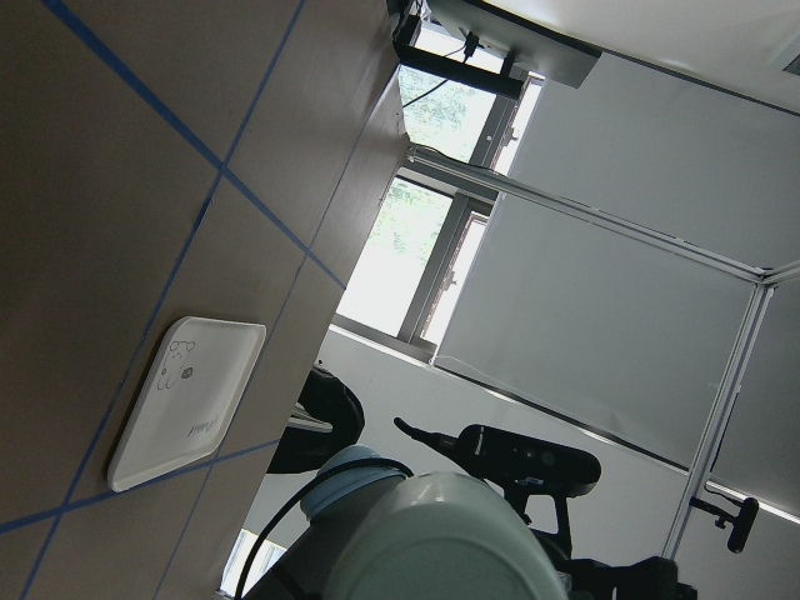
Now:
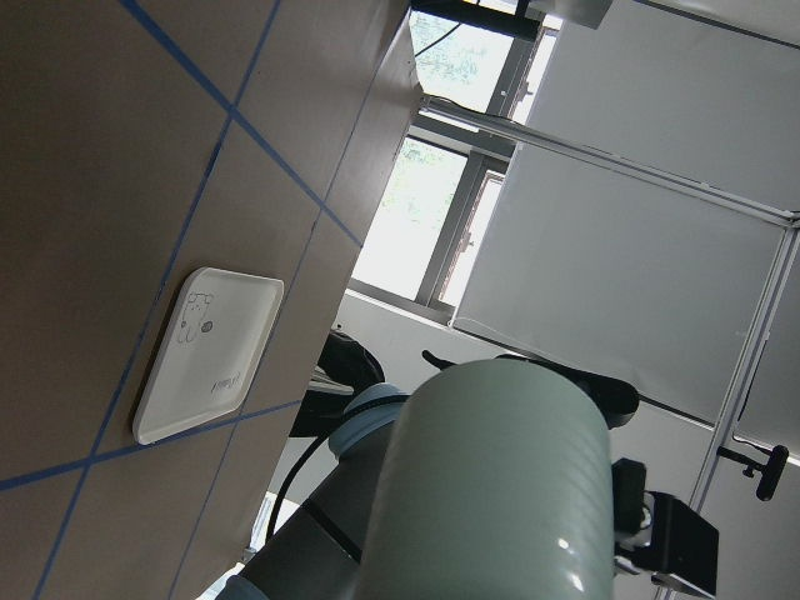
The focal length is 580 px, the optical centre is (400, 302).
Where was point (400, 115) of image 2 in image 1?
[387, 163]
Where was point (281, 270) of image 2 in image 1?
[264, 315]
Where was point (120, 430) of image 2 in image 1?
[95, 478]
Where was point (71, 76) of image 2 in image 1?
[68, 144]
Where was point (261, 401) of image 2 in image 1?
[238, 443]
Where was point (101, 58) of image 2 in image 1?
[98, 126]
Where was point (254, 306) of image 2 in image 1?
[235, 351]
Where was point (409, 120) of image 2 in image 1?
[396, 167]
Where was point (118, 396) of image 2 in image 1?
[94, 445]
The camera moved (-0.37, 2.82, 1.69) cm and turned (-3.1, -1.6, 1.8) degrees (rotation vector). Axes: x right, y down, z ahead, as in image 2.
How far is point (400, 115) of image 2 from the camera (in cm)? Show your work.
Same point in image 1: (387, 163)
Lens distortion: small
Without the rotation = (387, 163) rotated by (3.1, 1.6, -1.8) degrees = (398, 130)
Parallax in y = 130 - 115 = 15 px
Pixels from centre = 130 - 302 = -172 px
Depth = (focal length × move down - pixels from centre × move ahead) / parallax = (580 × 2.82 - (-172) × 1.69) / 15 = (1635.6 - (-290.68)) / 15 = 1926.28 / 15 = 128.4 cm
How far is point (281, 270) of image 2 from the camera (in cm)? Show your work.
Same point in image 1: (264, 315)
Lens distortion: small
Without the rotation = (264, 315) rotated by (3.1, 1.6, -1.8) degrees = (281, 288)
Parallax in y = 288 - 270 = 18 px
Pixels from centre = 288 - 302 = -14 px
Depth = (focal length × move down - pixels from centre × move ahead) / parallax = (580 × 2.82 - (-14) × 1.69) / 18 = (1635.6 - (-23.66)) / 18 = 1659.26 / 18 = 92.2 cm
